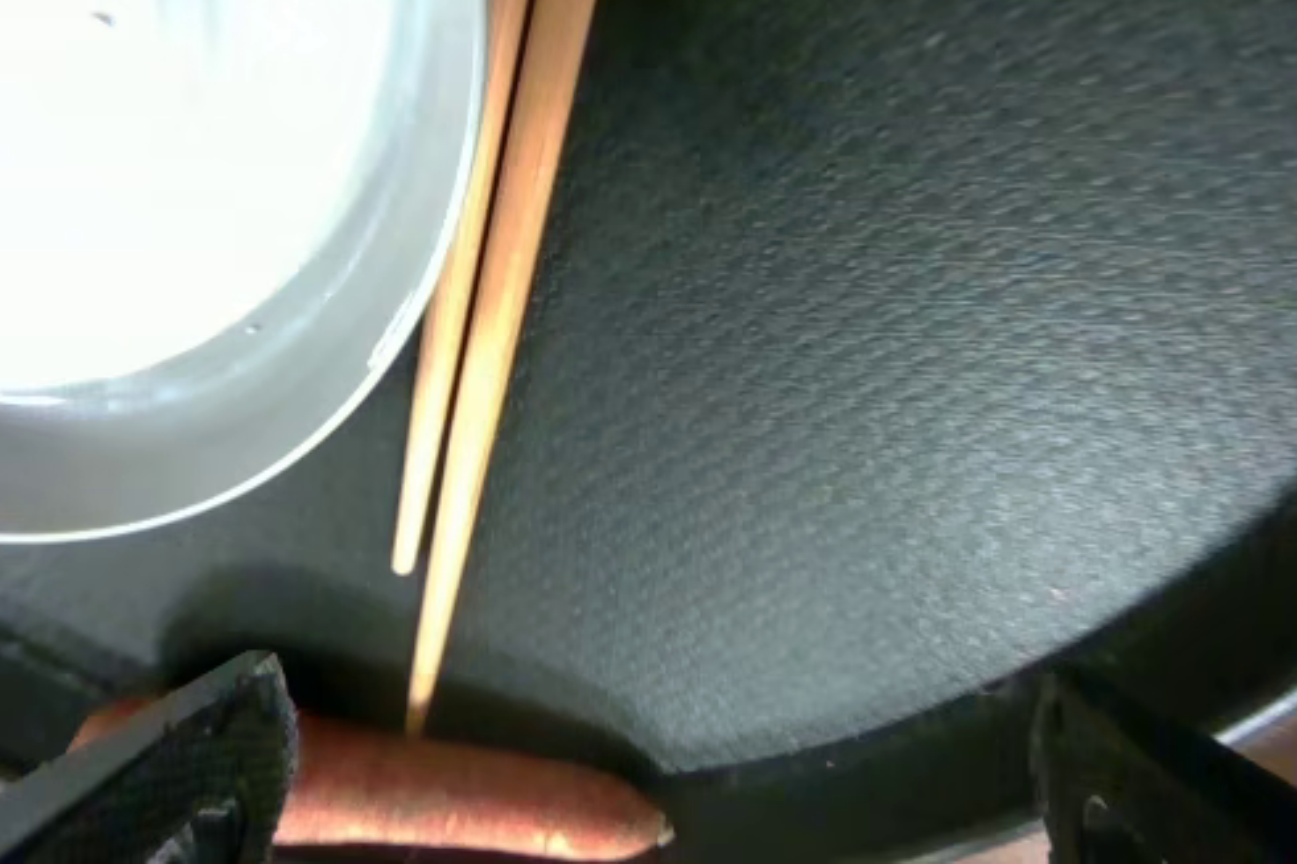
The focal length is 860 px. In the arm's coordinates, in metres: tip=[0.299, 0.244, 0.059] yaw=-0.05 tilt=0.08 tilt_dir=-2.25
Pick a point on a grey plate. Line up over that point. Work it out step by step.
Grey plate: pixel (96, 458)
Going straight down, the gripper lands at: (670, 407)
Offset right in the image ≈ -0.110 m
Offset up in the image ≈ -0.015 m
Image right, in the arm's axes = (cos(yaw), sin(yaw)) = (cos(-0.05), sin(-0.05)) = (0.999, -0.050)
Image up, in the arm's axes = (-sin(yaw), cos(yaw)) = (0.050, 0.999)
Move = offset right × image right + offset up × image up = -0.110 × (0.999, -0.050) + (-0.015) × (0.050, 0.999) = (-0.111, -0.009) m
Target = tip + move = (0.299, 0.244) + (-0.111, -0.009) = (0.188, 0.235) m
Length of the move = √((-0.111)² + (-0.009)²) = 0.111 m
Lined up before moving (within 0.02 m)? 0.111 ≥ 0.02, so no
